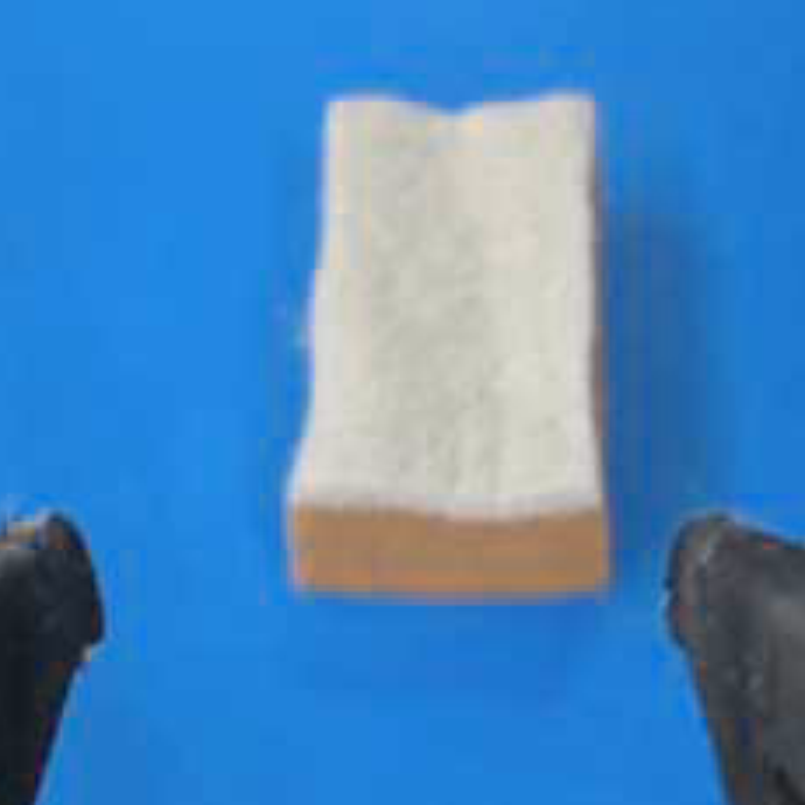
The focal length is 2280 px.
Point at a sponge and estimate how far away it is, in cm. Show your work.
Position in the image: (456, 330)
Edge pixels: (310, 350), (604, 345)
Size in the image = √((604 − 310)² + (350 − 345)²) = 294 px
Real size ≈ 5.5 cm
Distance from the camera = focal length × real size ÷ size in the image = 2280 × 5.5 ÷ 294 = 42.7 cm
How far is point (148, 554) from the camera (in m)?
0.422
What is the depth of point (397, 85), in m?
0.508
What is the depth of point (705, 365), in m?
0.448
